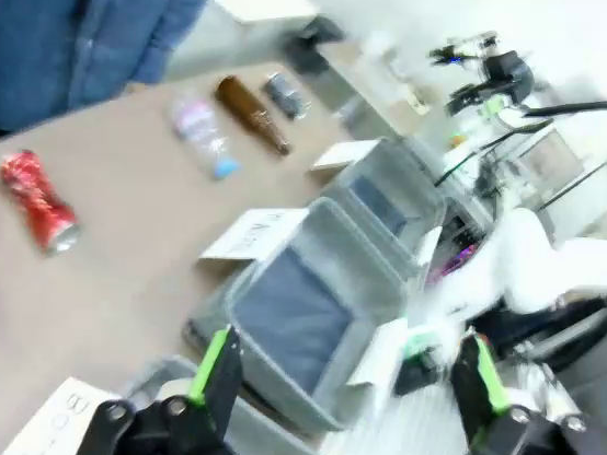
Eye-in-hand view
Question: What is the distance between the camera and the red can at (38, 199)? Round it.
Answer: The depth is 38 centimetres.

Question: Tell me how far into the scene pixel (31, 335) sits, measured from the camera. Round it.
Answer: Its depth is about 33 centimetres.

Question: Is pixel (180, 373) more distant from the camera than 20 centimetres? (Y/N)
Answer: Y

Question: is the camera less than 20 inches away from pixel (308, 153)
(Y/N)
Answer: N

